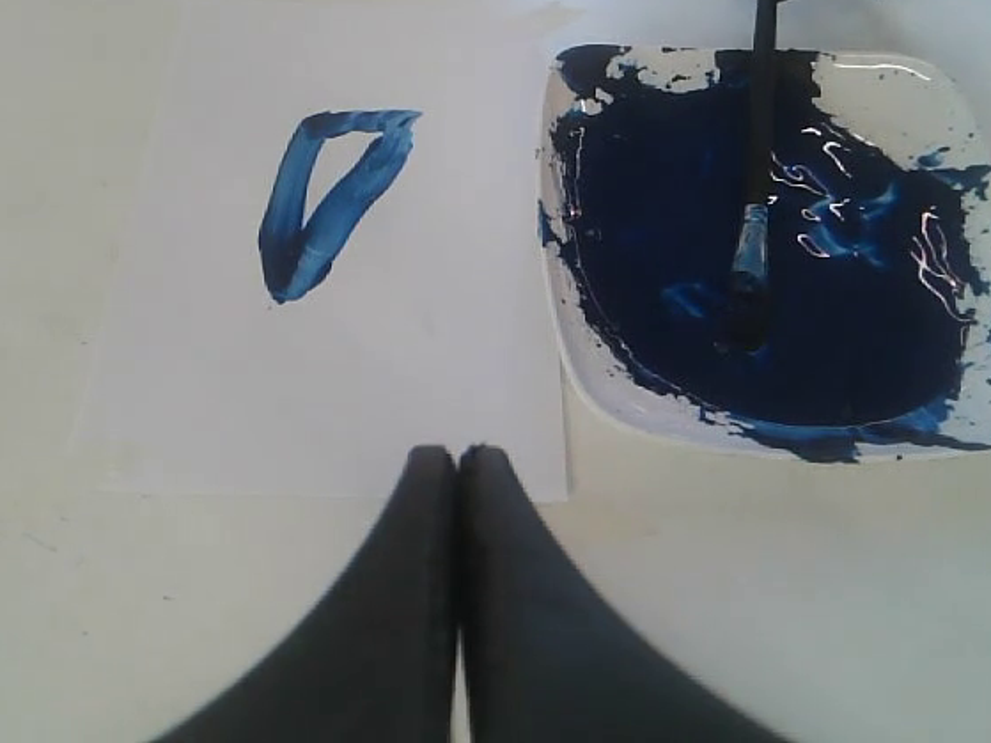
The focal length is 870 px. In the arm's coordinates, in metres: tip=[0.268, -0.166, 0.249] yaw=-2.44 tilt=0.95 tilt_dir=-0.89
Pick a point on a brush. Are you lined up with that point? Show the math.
Brush: pixel (749, 309)
Spot straight below the gripper: (427, 731)
Offset right in the picture ~ 0.147 m
Offset up in the picture ~ 0.173 m
Picture right, in the arm's axes = (cos(yaw), sin(yaw)) = (cos(-2.44), sin(-2.44)) = (-0.764, -0.645)
Picture up, in the arm's axes = (-sin(yaw), cos(yaw)) = (0.645, -0.764)
Move = offset right * picture right + offset up * picture up = 0.147 * (-0.764, -0.645) + 0.173 * (0.645, -0.764) = (-0.001, -0.227) m
New position = tip + move = (0.268, -0.166) + (-0.001, -0.227) = (0.267, -0.393) m
Length of the move = sqrt((-0.001)**2 + (-0.227)**2) = 0.227 m
Lined up (within 0.02 m)? 0.227 >= 0.02, so no
